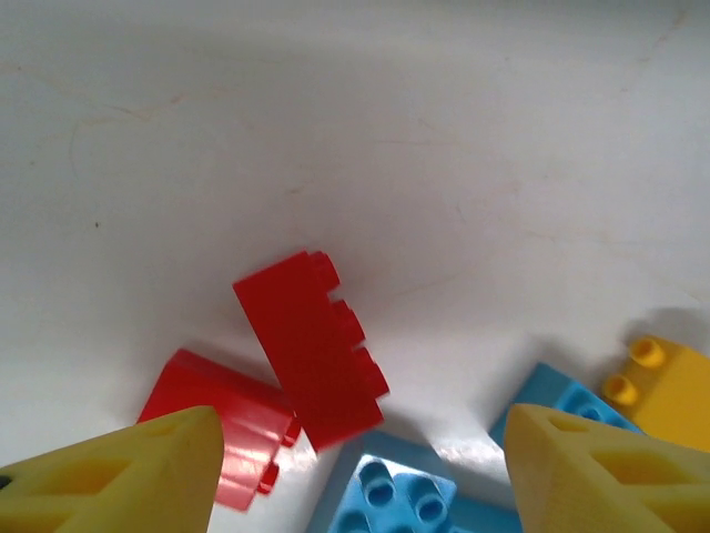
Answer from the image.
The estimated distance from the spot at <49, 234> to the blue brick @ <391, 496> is 12.1 cm.
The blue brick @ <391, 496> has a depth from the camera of 12.1 cm.
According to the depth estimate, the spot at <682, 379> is 13.9 cm from the camera.
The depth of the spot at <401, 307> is 14.0 cm.
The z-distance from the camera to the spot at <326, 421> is 10.8 cm.
